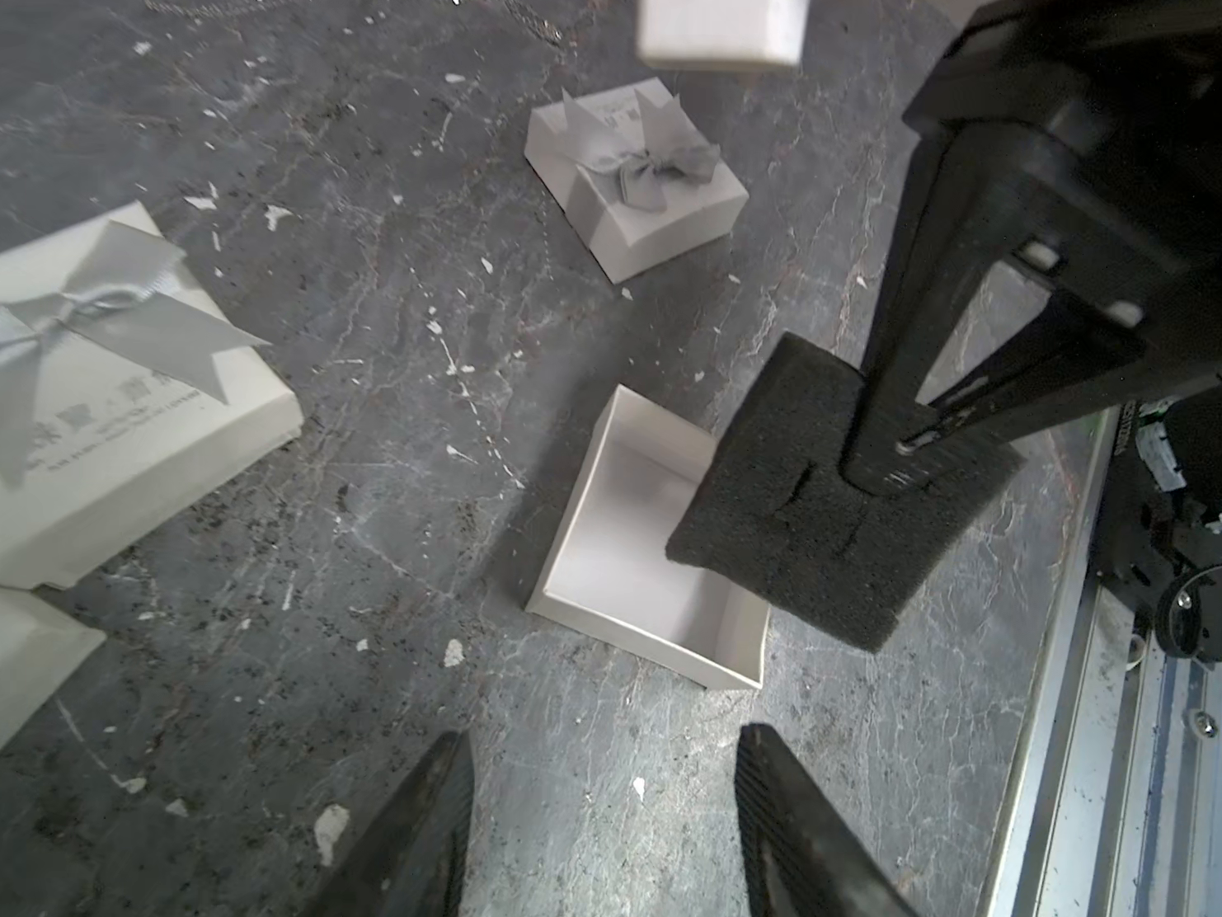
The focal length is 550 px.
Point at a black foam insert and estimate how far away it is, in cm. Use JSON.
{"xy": [800, 537], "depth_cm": 15.0}
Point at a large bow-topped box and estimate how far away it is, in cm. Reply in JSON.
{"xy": [72, 392], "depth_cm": 13.9}
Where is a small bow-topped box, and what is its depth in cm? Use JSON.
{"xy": [636, 178], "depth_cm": 23.7}
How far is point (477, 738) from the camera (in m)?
0.17
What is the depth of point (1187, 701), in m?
0.26
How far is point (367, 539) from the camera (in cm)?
18.3
